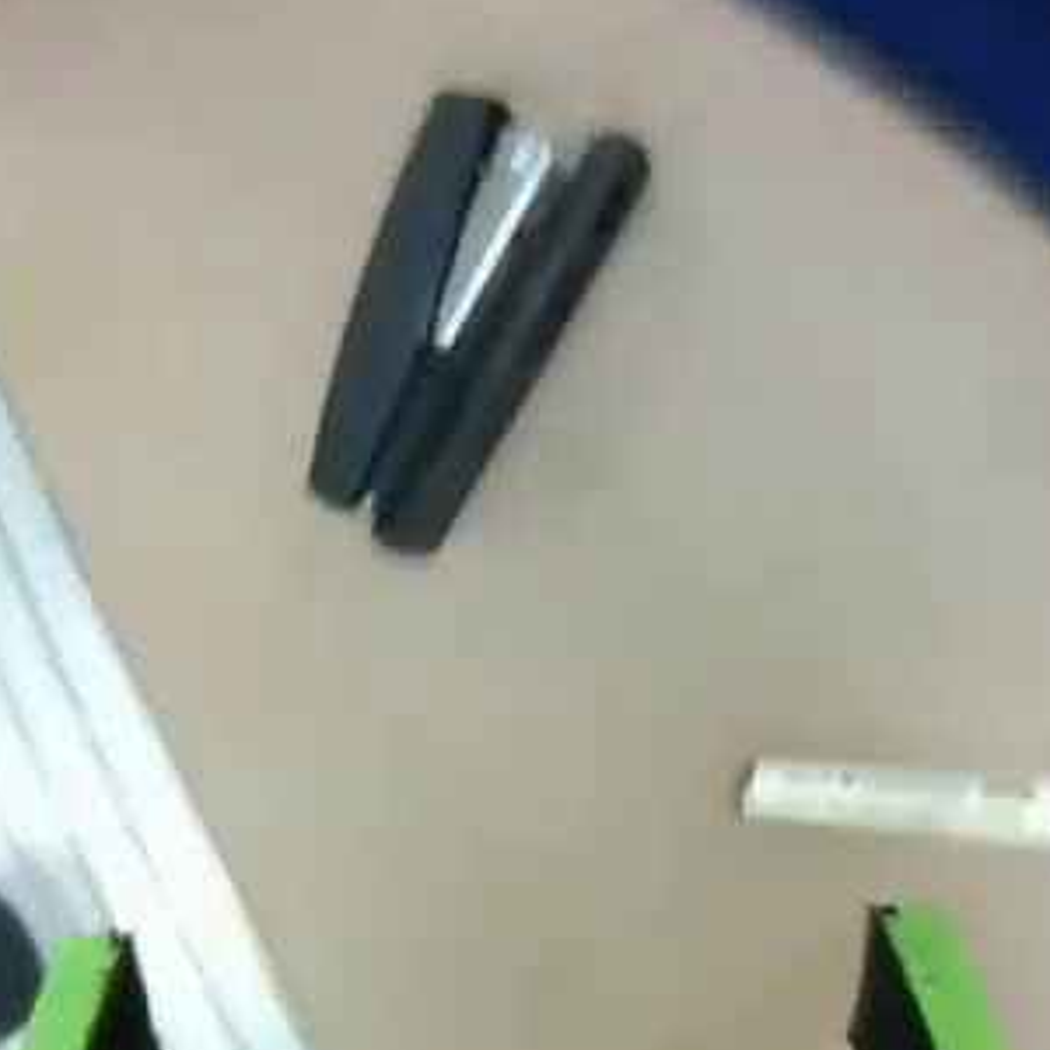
Prompt: Check whether the width of the black stapler at (x=491, y=243) is under 3in. Write 1 for yes and 0 for no.
Response: 1

Prompt: How far into the scene is the black stapler at (x=491, y=243), counting from the camera?
Response: ~12.4in.

Prompt: Next: overall length of the black stapler at (x=491, y=243).
Response: ~4.3in.

